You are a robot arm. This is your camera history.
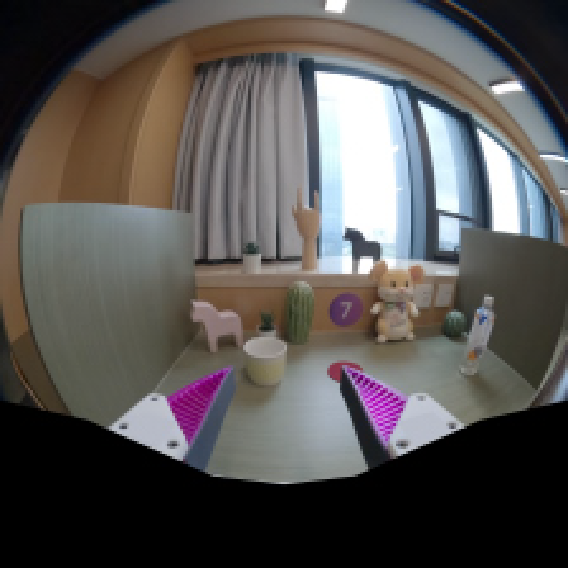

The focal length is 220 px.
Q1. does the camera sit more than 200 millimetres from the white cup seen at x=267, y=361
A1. Yes

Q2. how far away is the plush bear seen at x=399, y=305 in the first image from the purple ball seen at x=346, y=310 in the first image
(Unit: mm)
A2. About 182 millimetres apart.

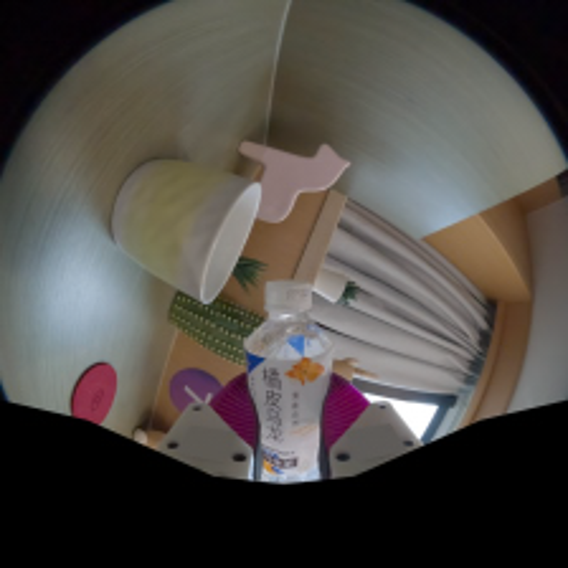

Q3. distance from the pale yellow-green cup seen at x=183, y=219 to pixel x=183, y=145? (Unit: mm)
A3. Estimated: 103 millimetres.

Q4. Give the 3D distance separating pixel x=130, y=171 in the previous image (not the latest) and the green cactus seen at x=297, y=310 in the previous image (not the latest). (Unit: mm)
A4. That's roughly 812 millimetres.

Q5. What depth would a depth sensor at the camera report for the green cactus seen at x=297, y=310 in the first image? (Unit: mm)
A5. The camera is 626 millimetres from the green cactus seen at x=297, y=310 in the first image.

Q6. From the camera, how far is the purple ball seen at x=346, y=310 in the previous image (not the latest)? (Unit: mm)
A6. Its depth is about 723 millimetres.

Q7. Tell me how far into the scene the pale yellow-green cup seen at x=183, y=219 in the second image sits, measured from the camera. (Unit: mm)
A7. Depth: 108 millimetres.

